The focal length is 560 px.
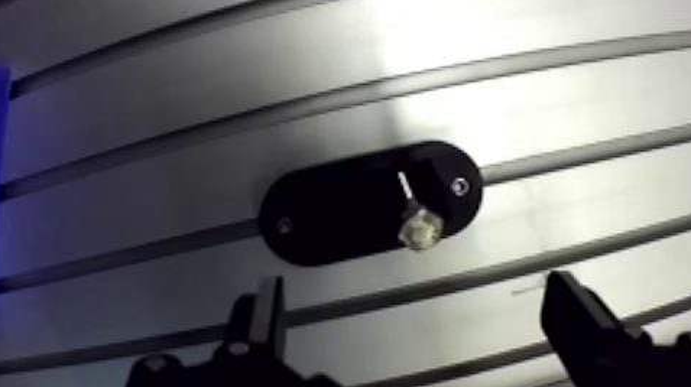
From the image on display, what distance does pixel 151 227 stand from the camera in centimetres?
26.1

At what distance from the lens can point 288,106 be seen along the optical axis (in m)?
0.256

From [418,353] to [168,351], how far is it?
132mm

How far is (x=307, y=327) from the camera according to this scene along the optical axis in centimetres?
27.3

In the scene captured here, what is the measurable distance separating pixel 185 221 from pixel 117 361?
92 millimetres

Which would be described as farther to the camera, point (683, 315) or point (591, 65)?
point (683, 315)

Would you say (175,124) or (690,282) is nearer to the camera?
(175,124)

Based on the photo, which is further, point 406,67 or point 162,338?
point 162,338

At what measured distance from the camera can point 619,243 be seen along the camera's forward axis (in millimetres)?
273

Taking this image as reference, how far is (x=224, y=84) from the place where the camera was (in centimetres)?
24.9

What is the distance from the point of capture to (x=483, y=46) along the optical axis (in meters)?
0.248

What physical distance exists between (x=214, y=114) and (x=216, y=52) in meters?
0.029

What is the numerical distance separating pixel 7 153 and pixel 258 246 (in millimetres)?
143

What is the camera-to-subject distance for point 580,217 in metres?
0.265

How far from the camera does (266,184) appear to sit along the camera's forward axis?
25.9 cm

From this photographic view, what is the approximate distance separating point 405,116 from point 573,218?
100mm

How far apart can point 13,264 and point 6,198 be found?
0.121 feet

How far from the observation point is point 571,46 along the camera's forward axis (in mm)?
252

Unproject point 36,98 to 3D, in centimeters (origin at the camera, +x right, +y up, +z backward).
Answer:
(-15.5, 5.0, -24.7)

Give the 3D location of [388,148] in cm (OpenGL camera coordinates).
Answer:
(2.0, 2.1, -25.6)

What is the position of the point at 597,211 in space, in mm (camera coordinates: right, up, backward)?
(130, -8, -264)
